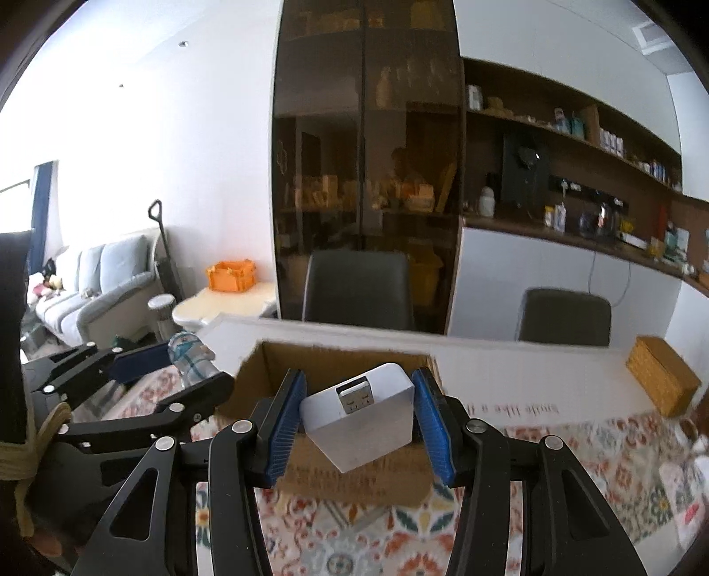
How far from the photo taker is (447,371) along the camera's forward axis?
53.9 cm

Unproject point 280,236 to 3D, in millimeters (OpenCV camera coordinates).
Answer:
(-377, -331, 1251)

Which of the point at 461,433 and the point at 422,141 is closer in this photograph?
the point at 461,433

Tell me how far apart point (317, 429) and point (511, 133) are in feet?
4.994

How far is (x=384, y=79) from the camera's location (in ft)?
2.859

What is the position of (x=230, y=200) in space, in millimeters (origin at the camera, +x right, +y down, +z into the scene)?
(-834, -684, 1545)

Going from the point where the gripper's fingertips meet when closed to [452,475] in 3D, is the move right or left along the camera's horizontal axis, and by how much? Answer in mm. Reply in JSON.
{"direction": "right", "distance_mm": 24}

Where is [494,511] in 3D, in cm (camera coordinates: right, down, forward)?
(3.0, 4.5, 4.2)

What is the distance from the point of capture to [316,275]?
0.986 metres

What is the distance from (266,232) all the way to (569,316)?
5.249 ft

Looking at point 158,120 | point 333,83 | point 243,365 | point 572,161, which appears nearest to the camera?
point 243,365

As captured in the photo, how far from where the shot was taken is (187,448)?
2.55 inches

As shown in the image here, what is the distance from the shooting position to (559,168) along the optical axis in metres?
1.055

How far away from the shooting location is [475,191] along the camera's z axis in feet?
3.986

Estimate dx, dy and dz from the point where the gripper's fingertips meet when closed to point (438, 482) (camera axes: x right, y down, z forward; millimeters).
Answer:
(109, 207, 178)

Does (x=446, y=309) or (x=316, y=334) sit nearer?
(x=316, y=334)

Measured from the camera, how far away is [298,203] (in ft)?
3.928

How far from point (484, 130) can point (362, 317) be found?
1144mm

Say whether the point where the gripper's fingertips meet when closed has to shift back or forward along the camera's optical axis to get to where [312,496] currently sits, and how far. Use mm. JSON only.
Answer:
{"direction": "forward", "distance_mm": 152}

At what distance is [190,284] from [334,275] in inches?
59.33

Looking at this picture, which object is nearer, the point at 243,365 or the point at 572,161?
the point at 243,365

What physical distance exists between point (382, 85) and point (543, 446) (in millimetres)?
1281

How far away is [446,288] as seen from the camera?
1212 mm

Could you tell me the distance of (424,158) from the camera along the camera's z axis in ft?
3.334

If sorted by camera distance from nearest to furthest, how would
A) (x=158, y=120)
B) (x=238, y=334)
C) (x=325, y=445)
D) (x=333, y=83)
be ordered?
(x=325, y=445)
(x=238, y=334)
(x=333, y=83)
(x=158, y=120)

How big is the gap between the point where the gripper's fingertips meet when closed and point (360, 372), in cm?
23.3

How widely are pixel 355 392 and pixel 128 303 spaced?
2099mm
